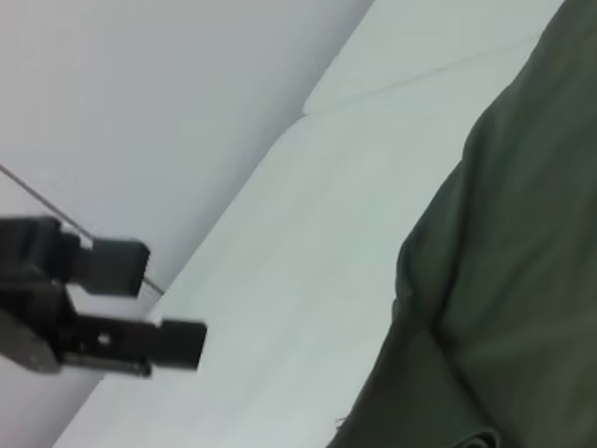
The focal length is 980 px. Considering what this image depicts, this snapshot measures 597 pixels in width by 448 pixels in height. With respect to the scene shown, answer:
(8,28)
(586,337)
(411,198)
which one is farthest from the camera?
(8,28)

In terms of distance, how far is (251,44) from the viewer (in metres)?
0.92

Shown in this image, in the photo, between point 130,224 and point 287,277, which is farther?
point 130,224

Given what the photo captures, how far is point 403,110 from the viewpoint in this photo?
2.289 ft

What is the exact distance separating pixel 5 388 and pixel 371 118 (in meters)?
0.37

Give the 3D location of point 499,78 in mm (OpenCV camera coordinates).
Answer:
(124, -90, 605)

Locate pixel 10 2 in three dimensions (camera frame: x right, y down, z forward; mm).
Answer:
(-234, -180, 824)

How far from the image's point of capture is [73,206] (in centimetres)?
84.5

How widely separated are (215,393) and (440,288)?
0.708ft

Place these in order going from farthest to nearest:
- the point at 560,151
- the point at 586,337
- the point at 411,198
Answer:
the point at 411,198 > the point at 560,151 > the point at 586,337

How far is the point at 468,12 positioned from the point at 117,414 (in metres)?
0.40

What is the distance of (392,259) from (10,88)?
0.42 metres

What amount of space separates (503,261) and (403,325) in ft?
0.18

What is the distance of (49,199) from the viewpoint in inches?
32.93

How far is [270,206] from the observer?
0.79m

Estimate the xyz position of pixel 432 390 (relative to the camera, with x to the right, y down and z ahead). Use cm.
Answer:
(5.6, 7.0, 40.5)

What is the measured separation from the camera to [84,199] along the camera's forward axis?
85.0cm

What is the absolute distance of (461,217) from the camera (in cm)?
49.2

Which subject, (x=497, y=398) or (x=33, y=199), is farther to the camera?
(x=33, y=199)

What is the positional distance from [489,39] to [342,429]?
33.0cm

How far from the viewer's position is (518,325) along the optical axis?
1.316 ft

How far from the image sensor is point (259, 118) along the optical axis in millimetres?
924

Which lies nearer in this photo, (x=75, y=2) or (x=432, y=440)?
(x=432, y=440)
